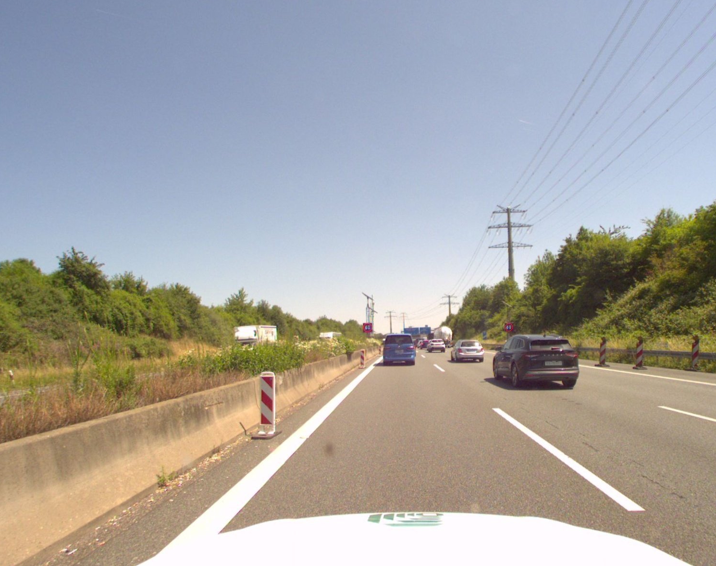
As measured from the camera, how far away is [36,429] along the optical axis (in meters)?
3.88

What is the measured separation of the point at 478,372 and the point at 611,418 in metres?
11.9

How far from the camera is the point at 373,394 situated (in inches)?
493

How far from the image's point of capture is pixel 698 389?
11.6 metres

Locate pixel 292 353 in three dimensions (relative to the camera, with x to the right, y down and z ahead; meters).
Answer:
(-1.69, 1.92, 12.63)

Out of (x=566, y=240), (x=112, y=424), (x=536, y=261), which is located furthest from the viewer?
(x=536, y=261)

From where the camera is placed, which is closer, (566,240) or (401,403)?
(401,403)

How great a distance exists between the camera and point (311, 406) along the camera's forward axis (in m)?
10.5

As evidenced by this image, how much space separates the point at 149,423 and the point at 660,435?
6.88 meters

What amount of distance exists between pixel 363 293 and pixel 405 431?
4947 cm

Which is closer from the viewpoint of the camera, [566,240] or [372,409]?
[372,409]

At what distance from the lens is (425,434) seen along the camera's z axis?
7003 millimetres

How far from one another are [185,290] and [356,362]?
44423mm

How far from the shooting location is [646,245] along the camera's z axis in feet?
131

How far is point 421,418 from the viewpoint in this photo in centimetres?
865

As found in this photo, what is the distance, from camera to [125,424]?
185 inches

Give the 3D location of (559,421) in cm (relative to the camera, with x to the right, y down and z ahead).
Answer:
(358, 242, 774)

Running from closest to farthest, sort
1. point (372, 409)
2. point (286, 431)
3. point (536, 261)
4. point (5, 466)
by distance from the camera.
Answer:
1. point (5, 466)
2. point (286, 431)
3. point (372, 409)
4. point (536, 261)

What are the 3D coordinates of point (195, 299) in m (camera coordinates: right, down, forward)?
(-21.88, 2.45, 66.48)

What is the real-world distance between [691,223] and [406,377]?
34615 millimetres

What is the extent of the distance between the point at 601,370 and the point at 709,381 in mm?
5686

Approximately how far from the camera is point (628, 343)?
81.5 ft

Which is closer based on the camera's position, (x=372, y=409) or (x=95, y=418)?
(x=95, y=418)
